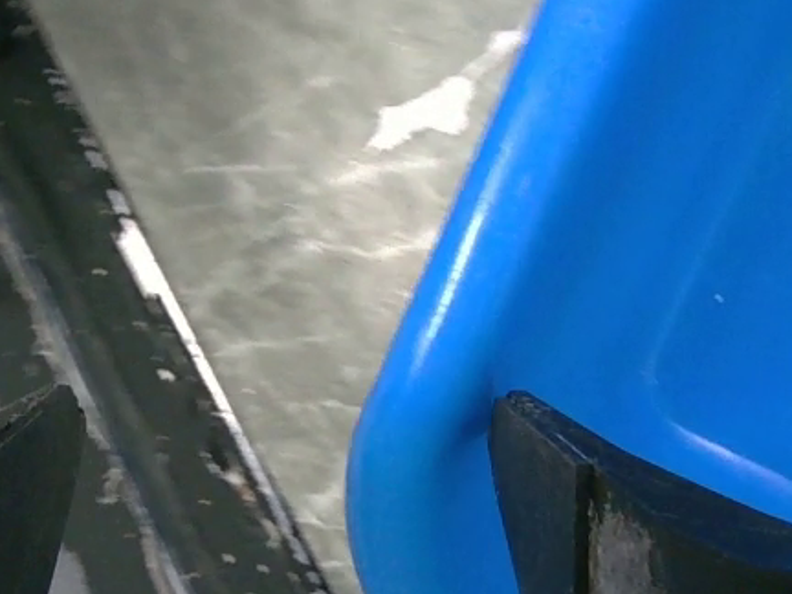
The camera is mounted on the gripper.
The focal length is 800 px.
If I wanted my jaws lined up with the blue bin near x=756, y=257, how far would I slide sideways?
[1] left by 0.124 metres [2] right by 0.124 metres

2

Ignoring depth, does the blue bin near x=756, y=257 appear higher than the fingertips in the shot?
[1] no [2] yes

2

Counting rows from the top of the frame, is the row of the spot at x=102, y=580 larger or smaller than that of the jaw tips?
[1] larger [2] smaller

1

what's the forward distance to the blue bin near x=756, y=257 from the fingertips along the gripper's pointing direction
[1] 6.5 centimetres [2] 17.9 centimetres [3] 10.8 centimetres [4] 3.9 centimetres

1

